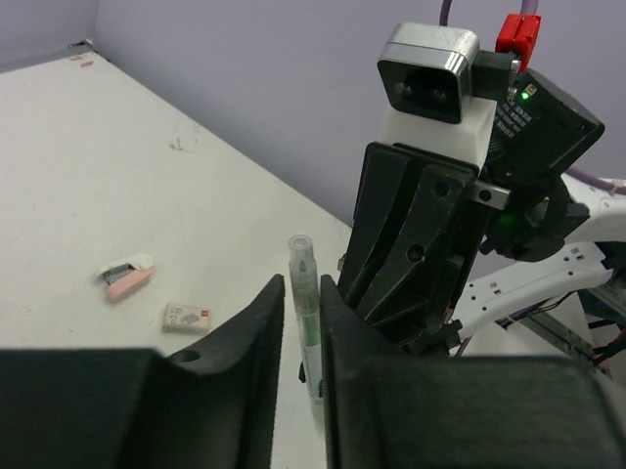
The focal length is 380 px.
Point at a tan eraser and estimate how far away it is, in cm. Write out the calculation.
Position in the image: (187, 317)
Edges: (162, 316), (210, 321)
Span in pixels = sqrt((210 - 162)**2 + (321 - 316)**2) = 48 px
Physical span ~ 5.7 cm
Depth = focal length * physical span / span in pixels = 380 * 5.7 / 48 = 45.1 cm
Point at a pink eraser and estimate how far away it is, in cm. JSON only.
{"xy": [128, 279], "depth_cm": 45.3}
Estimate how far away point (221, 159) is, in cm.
71.6
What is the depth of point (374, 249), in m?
0.197
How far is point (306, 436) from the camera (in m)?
0.464
